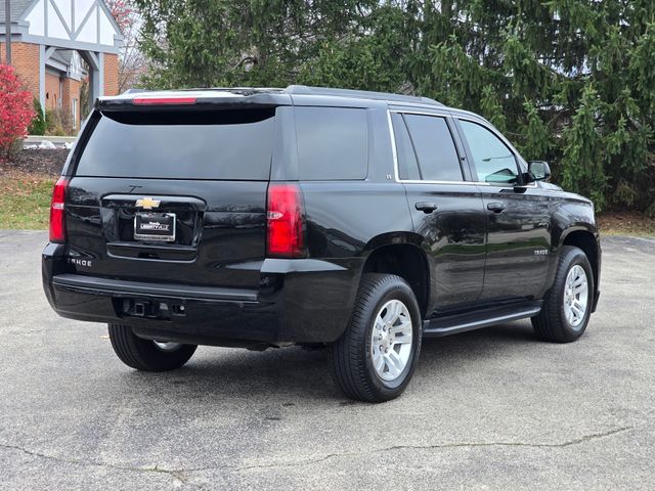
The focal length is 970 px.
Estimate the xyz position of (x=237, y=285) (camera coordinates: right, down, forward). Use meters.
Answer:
(-0.49, 0.22, 5.37)

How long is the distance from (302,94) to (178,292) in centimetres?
137

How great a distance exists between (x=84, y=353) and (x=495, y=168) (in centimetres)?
344

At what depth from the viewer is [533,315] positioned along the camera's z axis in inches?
302

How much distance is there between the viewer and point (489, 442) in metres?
5.09

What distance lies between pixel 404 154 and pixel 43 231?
493 inches

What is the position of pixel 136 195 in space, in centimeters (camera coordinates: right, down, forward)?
(-110, -29, 562)

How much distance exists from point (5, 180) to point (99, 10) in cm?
2148

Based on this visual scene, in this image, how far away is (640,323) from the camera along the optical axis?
8.95 meters

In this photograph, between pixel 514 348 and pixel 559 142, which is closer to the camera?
pixel 514 348

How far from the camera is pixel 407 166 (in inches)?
247

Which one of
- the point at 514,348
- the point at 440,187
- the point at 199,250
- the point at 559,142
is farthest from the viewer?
the point at 559,142

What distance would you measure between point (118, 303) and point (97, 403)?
2.24ft

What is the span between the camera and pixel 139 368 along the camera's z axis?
6.76m

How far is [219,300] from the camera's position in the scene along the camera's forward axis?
17.4ft

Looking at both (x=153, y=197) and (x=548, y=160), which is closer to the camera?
(x=153, y=197)

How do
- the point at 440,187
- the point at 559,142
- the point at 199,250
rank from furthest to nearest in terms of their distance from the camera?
the point at 559,142
the point at 440,187
the point at 199,250

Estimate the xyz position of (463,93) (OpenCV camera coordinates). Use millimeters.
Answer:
(2773, -3108, 19891)

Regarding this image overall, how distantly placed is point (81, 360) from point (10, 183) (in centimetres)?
1545

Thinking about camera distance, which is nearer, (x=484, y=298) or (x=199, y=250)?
(x=199, y=250)

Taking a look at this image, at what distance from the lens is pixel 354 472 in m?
4.58

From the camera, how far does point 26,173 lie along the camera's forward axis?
22812 mm

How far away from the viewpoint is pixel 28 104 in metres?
23.0
